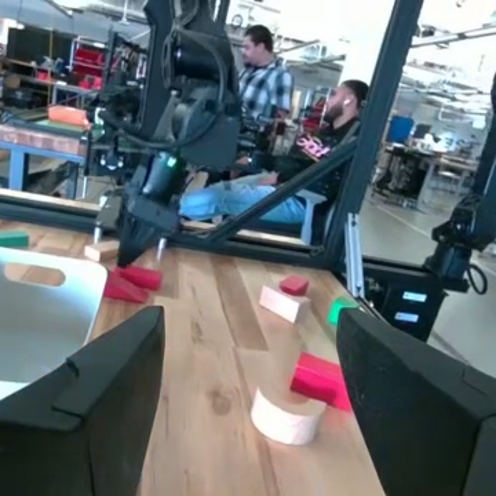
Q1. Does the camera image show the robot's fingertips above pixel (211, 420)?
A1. Yes.

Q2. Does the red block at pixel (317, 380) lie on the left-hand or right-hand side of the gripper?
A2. Right.

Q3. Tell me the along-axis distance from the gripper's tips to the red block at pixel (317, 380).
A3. 27cm.

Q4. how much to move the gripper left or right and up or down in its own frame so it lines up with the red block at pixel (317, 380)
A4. 9cm right, then 21cm down.

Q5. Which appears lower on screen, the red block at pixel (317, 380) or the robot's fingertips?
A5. The red block at pixel (317, 380).

